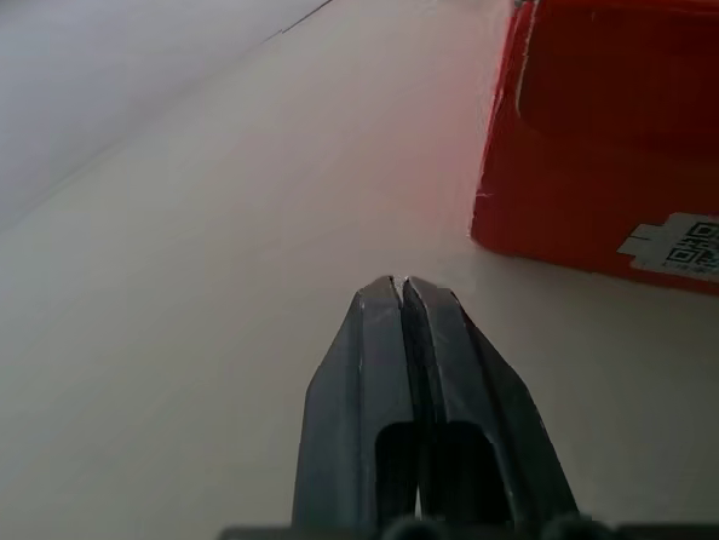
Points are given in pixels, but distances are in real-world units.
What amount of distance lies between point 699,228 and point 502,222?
4.4cm

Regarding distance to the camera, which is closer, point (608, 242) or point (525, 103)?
point (525, 103)

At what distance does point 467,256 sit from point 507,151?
40mm

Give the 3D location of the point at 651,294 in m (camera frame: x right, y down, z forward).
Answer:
(0.079, 0.007, 0.127)

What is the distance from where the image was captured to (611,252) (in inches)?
4.81

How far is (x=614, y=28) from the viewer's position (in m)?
0.078

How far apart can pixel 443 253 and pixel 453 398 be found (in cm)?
7.9

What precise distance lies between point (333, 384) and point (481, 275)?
0.078 meters

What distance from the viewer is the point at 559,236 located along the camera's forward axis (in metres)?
0.122

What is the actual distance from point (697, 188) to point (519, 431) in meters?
0.071

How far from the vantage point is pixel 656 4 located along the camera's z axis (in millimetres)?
74

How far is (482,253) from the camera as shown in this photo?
0.138 m

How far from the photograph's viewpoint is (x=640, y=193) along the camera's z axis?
0.102 m

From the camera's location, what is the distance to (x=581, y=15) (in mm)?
77

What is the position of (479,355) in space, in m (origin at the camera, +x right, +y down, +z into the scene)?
(0.018, 0.013, 0.070)

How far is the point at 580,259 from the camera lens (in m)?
0.128

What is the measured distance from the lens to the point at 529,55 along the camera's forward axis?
0.086 m

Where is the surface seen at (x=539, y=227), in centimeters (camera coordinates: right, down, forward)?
(4.6, -1.1, 12.2)
